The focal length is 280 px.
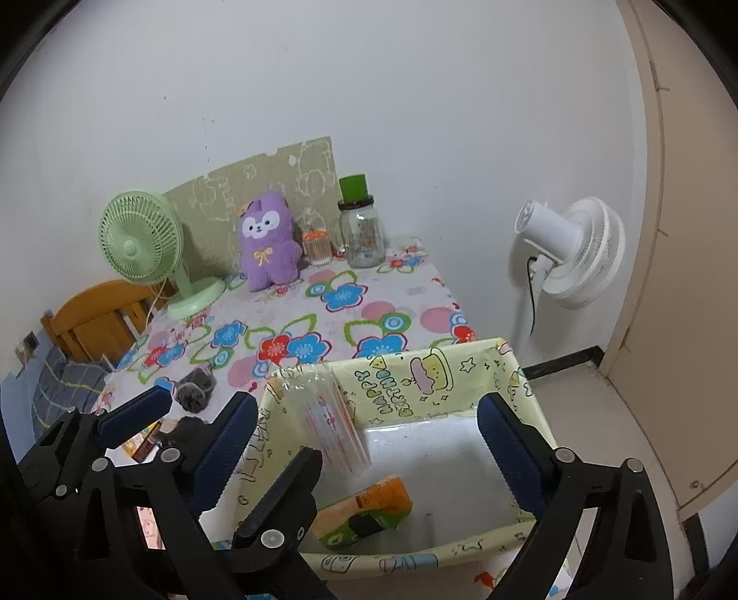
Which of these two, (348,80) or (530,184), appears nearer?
(348,80)

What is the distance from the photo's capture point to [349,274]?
57.2 cm

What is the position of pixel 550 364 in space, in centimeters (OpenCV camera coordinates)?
(81.8, 21.4, 106.8)

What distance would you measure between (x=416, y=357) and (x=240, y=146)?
0.633m

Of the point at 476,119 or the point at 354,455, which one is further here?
the point at 476,119

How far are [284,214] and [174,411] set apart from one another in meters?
0.453

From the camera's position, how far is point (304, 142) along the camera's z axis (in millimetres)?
551

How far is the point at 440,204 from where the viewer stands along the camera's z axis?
0.650 metres

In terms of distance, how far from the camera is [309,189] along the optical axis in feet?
2.020

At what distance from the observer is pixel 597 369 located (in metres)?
1.039

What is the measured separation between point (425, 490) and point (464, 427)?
73 millimetres

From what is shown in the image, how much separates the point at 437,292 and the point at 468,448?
284 millimetres

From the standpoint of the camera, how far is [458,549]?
0.099 m

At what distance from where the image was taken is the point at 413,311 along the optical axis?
43.1 cm

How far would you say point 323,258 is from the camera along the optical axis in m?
0.638

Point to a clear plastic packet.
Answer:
[335,429]

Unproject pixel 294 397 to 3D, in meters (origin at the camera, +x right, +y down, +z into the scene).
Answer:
(-0.060, 0.067, 0.226)

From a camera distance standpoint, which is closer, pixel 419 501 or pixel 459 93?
pixel 419 501
